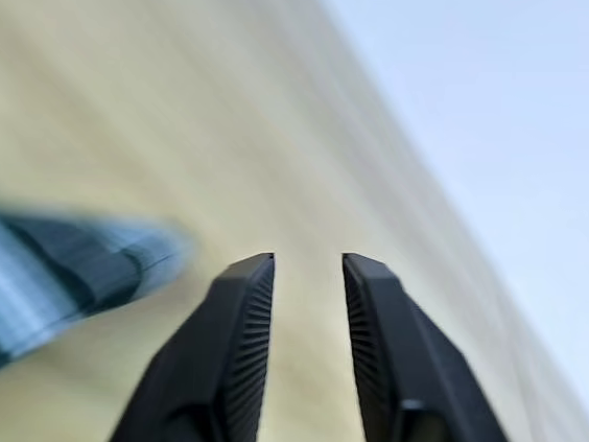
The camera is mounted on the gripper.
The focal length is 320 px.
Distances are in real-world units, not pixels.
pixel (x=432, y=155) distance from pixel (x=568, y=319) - 41.3 centimeters
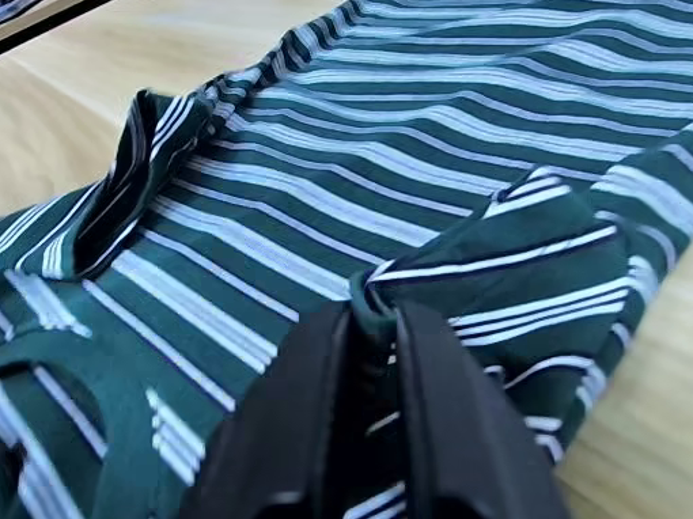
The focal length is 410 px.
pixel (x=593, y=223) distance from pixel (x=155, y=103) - 22.8 centimeters
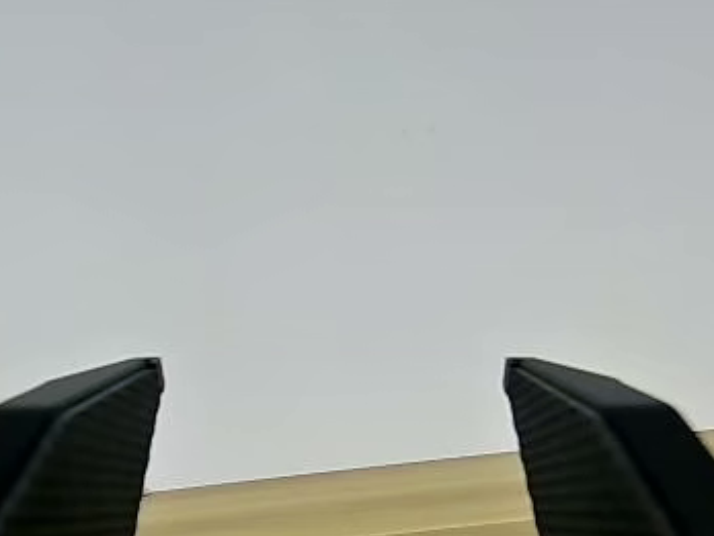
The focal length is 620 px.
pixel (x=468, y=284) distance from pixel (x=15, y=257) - 48.3 centimeters
